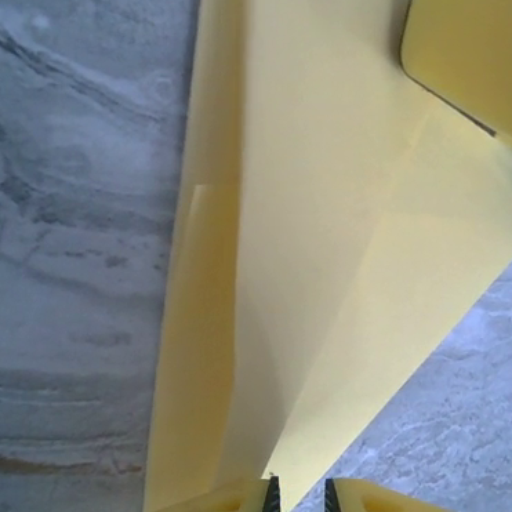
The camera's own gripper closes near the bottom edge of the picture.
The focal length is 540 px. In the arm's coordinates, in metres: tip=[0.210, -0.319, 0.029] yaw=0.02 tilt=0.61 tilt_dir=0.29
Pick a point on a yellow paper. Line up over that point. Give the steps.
Yellow paper: at (380, 211)
Where the gripper would land: (258, 465)
Gap right in the image ≈ 0.027 m
Gap up in the image ≈ 0.046 m
Image right, in the arm's axes = (cos(yaw), sin(yaw)) = (cos(0.02), sin(0.02)) = (1.000, 0.020)
Image up, in the arm's axes = (-sin(yaw), cos(yaw)) = (-0.020, 1.000)
Move = gap right × image right + gap up × image up = 0.027 × (1.000, 0.020) + 0.046 × (-0.020, 1.000) = (0.026, 0.047) m
Goal = tip + move = (0.210, -0.319) + (0.026, 0.047) = (0.236, -0.272) m
Length of the move = √(0.026² + 0.047²) = 0.054 m
Lined up to begin with (within 0.02 m)? 0.054 ≥ 0.02, so no
